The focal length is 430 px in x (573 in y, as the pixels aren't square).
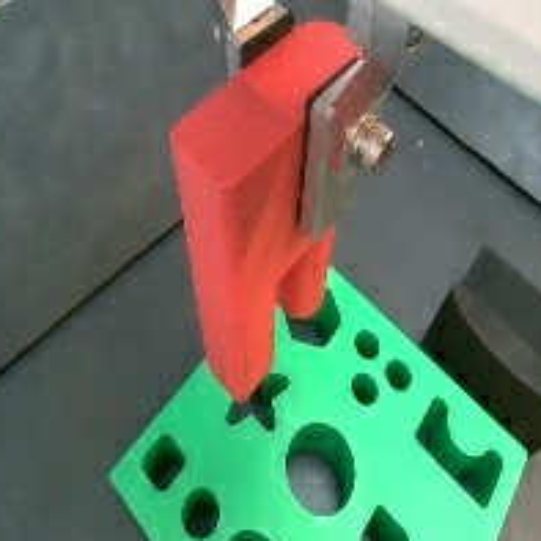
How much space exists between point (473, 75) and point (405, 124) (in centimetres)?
11.5

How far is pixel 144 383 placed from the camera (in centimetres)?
39.5

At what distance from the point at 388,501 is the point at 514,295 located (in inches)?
9.06

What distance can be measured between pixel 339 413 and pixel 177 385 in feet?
0.493

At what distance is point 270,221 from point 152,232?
1.164 ft

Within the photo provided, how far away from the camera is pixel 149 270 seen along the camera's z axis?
0.451m

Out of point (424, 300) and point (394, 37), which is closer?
point (394, 37)

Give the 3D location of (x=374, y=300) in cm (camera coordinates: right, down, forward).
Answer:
(11.0, 2.4, 45.5)

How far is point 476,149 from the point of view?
0.569m

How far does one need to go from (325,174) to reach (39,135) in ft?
1.151

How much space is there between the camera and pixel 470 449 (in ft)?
1.111

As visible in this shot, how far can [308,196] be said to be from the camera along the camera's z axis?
12.9cm

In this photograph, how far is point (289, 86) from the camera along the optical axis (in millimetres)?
125

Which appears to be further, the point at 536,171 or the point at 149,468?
the point at 536,171

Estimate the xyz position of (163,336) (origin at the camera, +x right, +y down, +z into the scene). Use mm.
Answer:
(-104, 48, 418)

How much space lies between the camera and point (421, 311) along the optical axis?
1.485ft

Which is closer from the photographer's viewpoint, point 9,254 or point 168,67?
point 9,254

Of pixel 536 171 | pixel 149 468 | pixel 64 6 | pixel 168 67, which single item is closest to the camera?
pixel 149 468

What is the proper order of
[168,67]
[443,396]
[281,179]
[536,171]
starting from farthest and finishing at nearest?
[536,171], [168,67], [443,396], [281,179]

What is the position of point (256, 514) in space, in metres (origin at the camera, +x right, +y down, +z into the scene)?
(-0.010, 0.130, 0.305)

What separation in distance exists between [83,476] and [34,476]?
0.041 meters

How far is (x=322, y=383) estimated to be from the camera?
13.94 inches

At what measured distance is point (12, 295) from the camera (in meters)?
0.383
